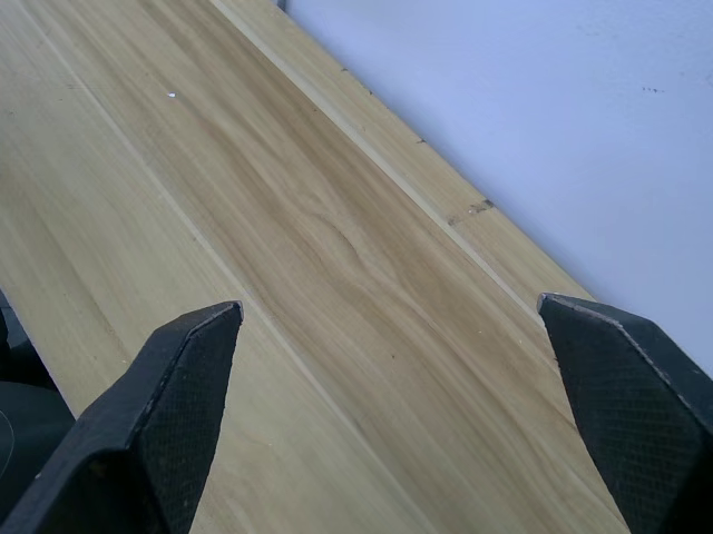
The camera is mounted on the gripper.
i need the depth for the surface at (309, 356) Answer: 23.2 centimetres
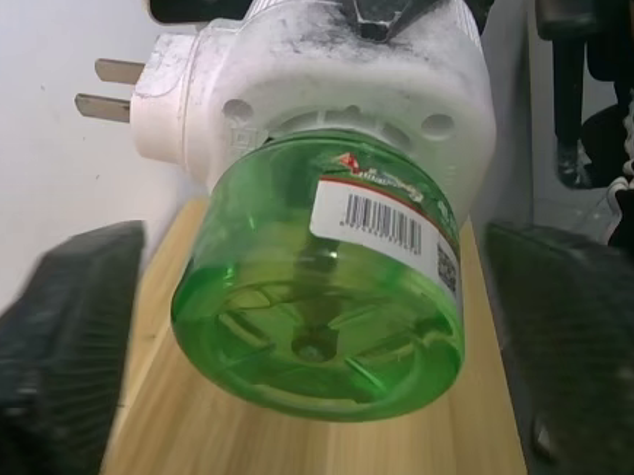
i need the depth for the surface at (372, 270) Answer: 8.1 centimetres
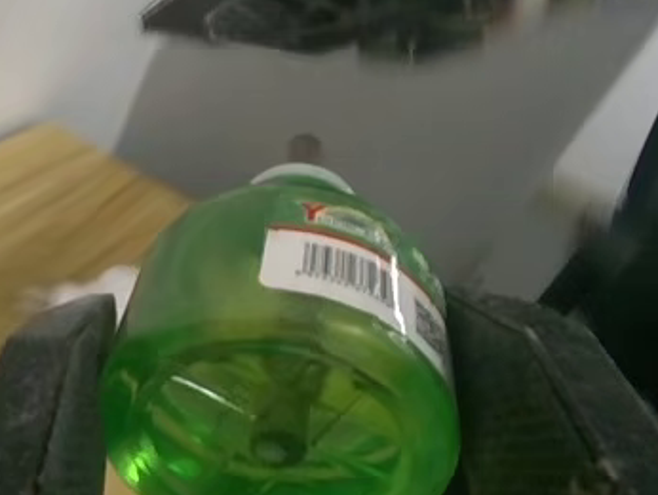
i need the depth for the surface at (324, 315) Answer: 8.0 centimetres
